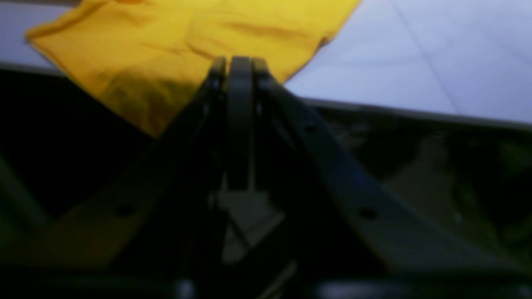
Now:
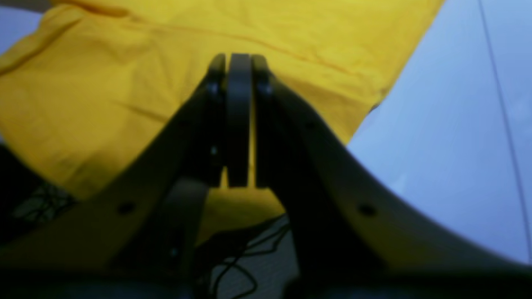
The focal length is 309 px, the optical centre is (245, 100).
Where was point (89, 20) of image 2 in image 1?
[115, 3]
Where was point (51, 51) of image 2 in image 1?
[88, 19]
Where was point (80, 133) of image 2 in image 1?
[113, 58]
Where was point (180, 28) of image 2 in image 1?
[180, 7]
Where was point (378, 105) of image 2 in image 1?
[327, 42]
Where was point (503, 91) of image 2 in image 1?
[415, 36]
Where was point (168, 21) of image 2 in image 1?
[171, 5]
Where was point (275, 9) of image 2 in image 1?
out of view
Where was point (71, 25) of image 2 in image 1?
[103, 4]
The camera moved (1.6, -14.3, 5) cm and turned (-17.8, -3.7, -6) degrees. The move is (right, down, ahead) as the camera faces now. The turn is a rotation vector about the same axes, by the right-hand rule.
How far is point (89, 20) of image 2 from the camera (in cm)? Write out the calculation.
In image 1: (115, 3)
Lens distortion: small
With the camera's turn undone = (115, 3) rotated by (17.8, 3.7, 6) degrees = (136, -129)
Shift in y = -129 - 20 = -149 px
Pixels from centre = -129 - 100 = -229 px
Depth = (focal length * move down - pixels from centre * move ahead) / shift = (309 * (-14.3) - (-229) * 5) / (-149) = (-4418.7 - (-1145)) / (-149) = -3273.7 / (-149) = 22.0 cm
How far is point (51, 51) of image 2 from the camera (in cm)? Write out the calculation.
In image 1: (88, 19)
Lens distortion: small
With the camera's turn undone = (88, 19) rotated by (17.8, 3.7, 6) degrees = (106, -110)
Shift in y = -110 - 51 = -161 px
Pixels from centre = -110 - 100 = -210 px
Depth = (focal length * move down - pixels from centre * move ahead) / shift = (309 * (-14.3) - (-210) * 5) / (-161) = (-4418.7 - (-1050)) / (-161) = -3368.7 / (-161) = 20.9 cm
